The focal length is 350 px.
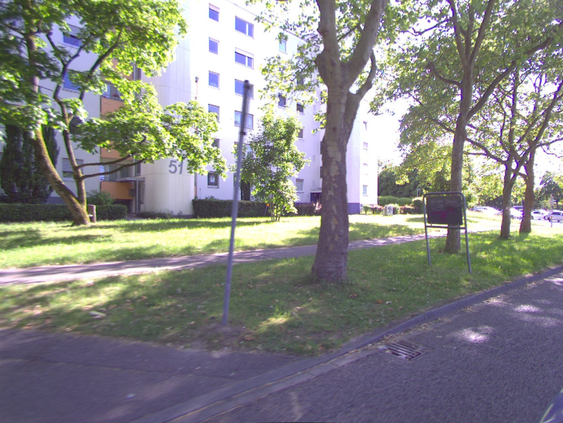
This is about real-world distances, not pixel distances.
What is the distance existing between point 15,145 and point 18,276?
1484cm

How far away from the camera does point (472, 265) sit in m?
7.07

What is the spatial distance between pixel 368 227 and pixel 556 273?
1166cm

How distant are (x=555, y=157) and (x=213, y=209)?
24995 millimetres

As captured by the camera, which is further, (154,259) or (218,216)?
(218,216)

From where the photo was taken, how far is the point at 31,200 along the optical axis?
18559mm

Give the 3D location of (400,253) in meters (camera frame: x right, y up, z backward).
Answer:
(3.52, -1.18, -10.17)

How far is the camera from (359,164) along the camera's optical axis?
1485 inches

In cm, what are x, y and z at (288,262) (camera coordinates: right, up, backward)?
(17, -111, -796)

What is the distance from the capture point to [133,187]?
25788 mm

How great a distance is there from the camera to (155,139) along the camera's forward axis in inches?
451

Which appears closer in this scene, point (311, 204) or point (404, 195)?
point (311, 204)

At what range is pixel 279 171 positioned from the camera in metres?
20.2

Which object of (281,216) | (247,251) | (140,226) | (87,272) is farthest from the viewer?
(281,216)

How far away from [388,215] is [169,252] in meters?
25.2

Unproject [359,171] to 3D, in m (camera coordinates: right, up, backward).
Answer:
(8.52, 4.22, -37.71)

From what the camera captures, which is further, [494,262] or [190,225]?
[190,225]

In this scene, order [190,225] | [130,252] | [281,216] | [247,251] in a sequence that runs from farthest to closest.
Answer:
1. [281,216]
2. [190,225]
3. [247,251]
4. [130,252]

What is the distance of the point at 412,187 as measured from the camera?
59700mm

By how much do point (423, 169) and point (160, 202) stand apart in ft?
70.1

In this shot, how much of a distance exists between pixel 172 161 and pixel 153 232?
432 inches

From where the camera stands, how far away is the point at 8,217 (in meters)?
17.2

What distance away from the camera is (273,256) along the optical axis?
31.1 feet
